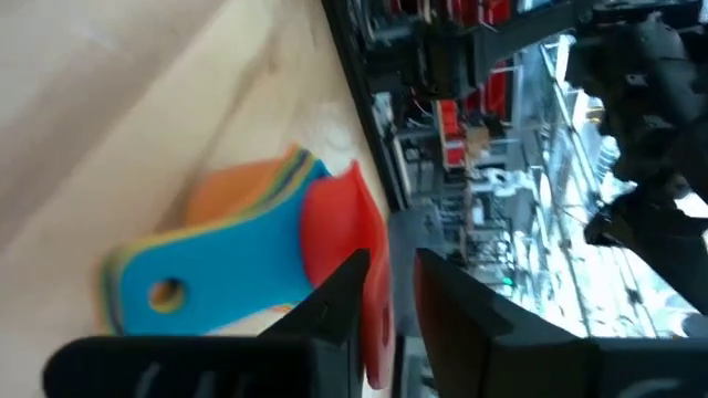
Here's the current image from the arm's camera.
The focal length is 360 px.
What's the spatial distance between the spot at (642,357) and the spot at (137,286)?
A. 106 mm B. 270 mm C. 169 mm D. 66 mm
A
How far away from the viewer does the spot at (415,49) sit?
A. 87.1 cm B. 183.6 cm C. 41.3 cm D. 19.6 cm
C
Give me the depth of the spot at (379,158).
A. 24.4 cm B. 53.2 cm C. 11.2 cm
B
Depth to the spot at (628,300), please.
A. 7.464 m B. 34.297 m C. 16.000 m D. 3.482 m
D
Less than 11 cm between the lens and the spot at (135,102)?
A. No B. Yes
A
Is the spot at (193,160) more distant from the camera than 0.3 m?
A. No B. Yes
A
